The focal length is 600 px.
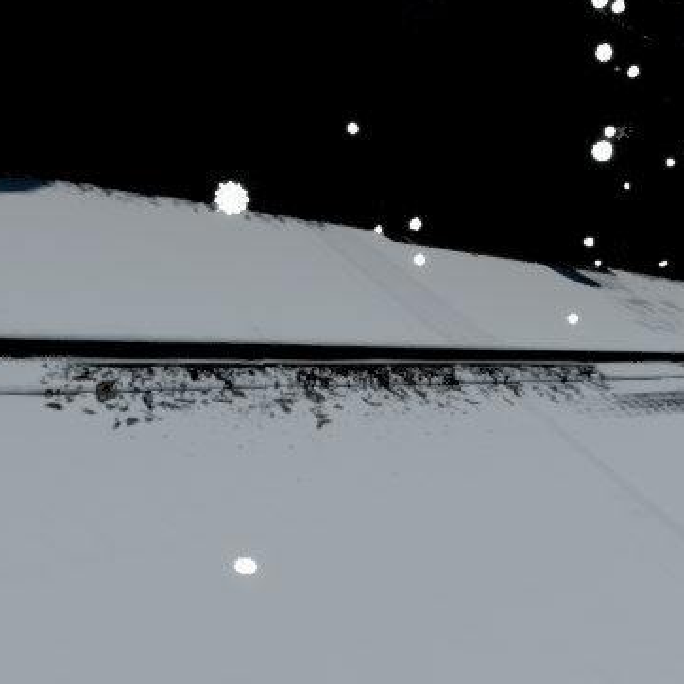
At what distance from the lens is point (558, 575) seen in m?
4.18

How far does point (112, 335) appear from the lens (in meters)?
5.03

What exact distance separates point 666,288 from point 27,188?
14035 mm

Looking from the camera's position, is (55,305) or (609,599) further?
(55,305)

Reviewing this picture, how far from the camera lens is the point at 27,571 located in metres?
3.23

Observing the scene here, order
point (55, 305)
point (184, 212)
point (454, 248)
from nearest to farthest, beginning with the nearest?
1. point (55, 305)
2. point (184, 212)
3. point (454, 248)

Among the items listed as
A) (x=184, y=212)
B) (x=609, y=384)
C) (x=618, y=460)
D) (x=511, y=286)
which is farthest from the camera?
(x=511, y=286)

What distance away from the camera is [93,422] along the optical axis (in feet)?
14.6

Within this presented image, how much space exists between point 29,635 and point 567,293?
10.2m

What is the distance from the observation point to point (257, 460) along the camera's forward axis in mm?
4531

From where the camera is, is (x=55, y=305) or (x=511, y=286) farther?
(x=511, y=286)

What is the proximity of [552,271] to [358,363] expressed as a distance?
7.80 meters

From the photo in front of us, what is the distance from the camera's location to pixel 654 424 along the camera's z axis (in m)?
7.21

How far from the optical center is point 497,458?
17.9 feet

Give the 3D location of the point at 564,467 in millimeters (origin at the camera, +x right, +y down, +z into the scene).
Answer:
(2157, 1211, 5611)

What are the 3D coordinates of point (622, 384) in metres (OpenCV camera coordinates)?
(4.00, 0.60, 8.20)

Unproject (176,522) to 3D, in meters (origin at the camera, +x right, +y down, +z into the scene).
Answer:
(-0.98, 1.09, 3.76)

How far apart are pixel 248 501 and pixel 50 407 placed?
1576 millimetres

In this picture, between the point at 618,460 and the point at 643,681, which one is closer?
the point at 643,681

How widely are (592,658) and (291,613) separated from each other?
74.3 inches

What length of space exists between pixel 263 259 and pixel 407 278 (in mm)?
2239

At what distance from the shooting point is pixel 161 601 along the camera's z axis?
10.6ft

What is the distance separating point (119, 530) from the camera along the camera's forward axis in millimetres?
3613
